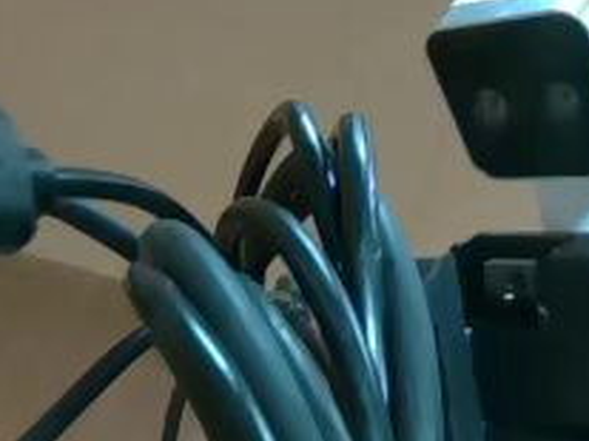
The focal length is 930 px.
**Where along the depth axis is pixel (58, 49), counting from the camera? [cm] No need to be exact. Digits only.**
82

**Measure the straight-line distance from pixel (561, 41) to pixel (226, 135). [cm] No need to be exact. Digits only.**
66

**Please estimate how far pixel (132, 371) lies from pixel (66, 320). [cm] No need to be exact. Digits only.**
8

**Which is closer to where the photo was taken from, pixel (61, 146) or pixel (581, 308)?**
pixel (581, 308)

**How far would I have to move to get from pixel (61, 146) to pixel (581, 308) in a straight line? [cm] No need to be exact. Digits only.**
71

